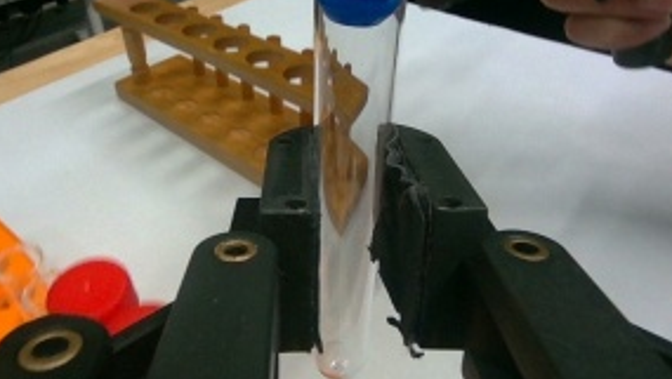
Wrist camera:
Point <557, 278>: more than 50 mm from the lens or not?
Yes.
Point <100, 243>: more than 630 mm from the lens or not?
No.
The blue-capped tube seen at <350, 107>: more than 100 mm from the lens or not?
No.
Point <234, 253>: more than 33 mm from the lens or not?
Yes.
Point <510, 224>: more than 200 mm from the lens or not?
Yes.
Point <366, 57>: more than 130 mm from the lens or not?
No.
